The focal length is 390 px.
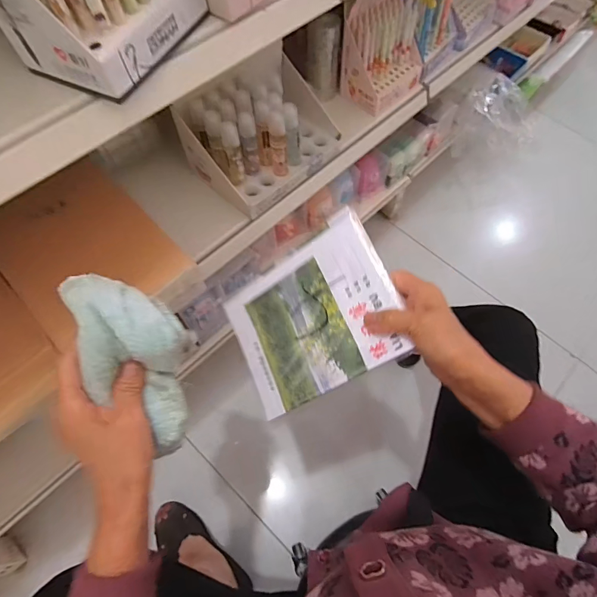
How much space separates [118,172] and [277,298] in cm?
39.9

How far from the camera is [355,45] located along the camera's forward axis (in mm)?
710

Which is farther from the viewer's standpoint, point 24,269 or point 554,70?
point 554,70

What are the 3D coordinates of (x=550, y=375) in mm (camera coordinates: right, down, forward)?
(633, 192, 922)

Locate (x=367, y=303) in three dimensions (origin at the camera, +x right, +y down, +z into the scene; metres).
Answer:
(0.070, 0.006, 0.384)

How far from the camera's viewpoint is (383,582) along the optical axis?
0.863 ft

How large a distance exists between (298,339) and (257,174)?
14.29 inches

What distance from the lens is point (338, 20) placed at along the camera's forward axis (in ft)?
2.274

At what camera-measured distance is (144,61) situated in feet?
1.197

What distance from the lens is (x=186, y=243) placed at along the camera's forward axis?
2.456ft

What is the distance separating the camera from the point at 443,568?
286mm

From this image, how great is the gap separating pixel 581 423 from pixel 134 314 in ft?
1.257

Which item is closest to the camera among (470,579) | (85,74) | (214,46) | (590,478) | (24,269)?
(470,579)

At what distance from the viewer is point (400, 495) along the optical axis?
20.41 inches

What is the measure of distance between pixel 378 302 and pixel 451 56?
73.2cm

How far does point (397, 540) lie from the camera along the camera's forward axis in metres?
0.325

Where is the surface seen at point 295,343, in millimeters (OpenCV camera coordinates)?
(-1, 49, 420)

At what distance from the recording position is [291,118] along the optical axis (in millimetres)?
604

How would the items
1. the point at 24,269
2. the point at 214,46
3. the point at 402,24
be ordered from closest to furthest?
1. the point at 214,46
2. the point at 24,269
3. the point at 402,24

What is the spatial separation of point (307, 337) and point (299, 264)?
79 mm

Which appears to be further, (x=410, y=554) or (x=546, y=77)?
(x=546, y=77)

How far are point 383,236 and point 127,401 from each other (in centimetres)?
87.1

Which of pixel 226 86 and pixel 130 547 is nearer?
pixel 130 547
